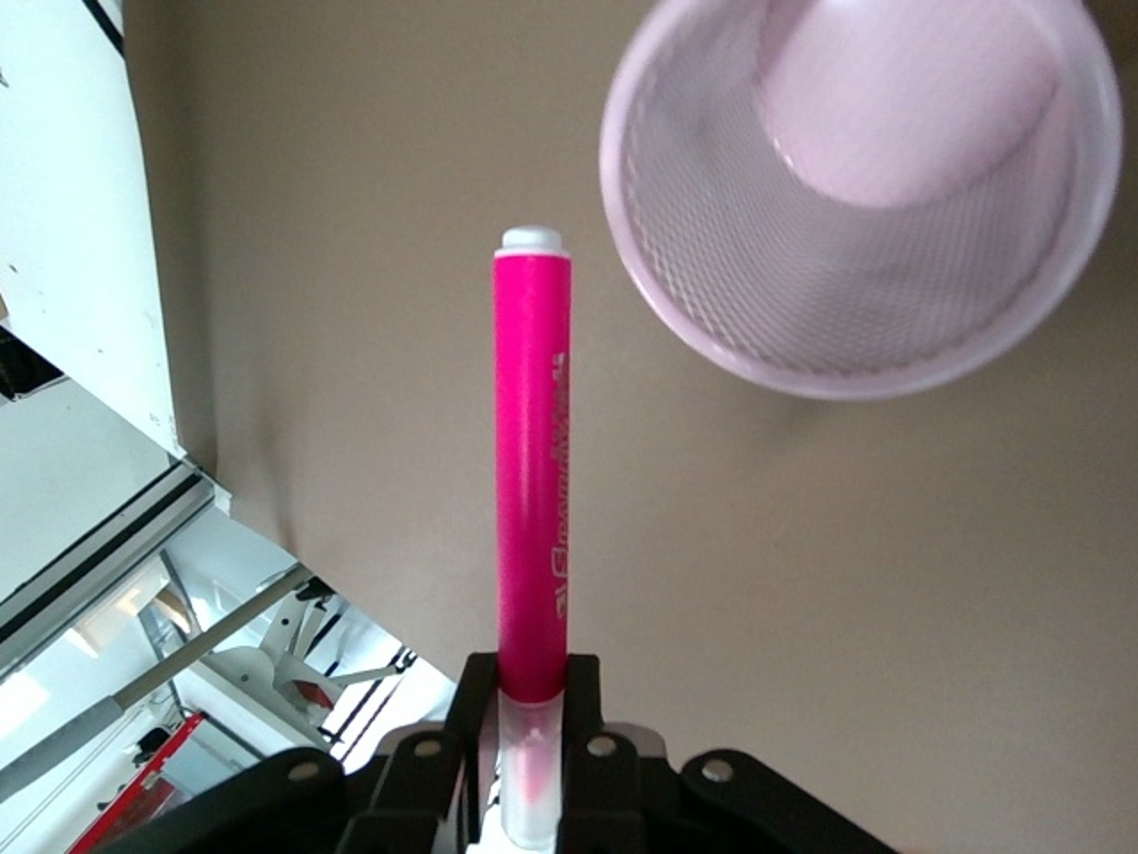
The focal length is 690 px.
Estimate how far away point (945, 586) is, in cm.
29.1
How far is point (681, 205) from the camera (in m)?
0.16
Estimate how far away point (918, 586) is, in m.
0.30
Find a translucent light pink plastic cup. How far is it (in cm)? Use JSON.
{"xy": [859, 191], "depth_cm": 19.4}
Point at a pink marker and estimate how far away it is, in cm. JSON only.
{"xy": [530, 262], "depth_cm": 12.3}
